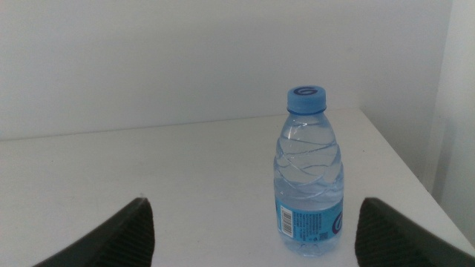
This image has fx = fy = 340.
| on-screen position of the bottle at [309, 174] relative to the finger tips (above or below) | above |
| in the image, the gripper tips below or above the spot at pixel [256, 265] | above |
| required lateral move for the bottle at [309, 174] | right |
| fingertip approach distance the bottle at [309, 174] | 15.0 cm |
